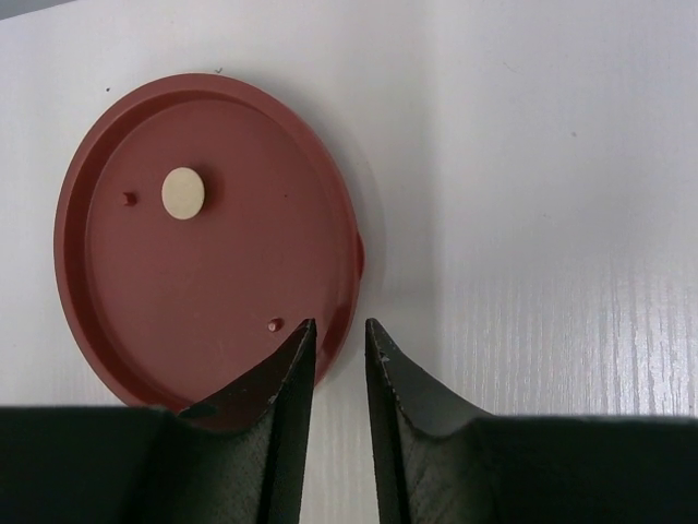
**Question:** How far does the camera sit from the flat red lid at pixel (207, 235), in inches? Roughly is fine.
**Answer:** I'd estimate 7 inches.

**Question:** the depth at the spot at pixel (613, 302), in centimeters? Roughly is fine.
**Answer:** It's 13 centimeters away.

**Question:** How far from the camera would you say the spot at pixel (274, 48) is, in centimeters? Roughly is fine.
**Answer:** Approximately 17 centimeters.

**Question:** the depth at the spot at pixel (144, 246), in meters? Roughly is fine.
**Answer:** Around 0.19 meters.

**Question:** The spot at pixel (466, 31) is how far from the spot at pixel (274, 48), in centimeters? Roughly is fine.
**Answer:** Just about 7 centimeters.

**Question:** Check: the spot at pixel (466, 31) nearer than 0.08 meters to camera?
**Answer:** no

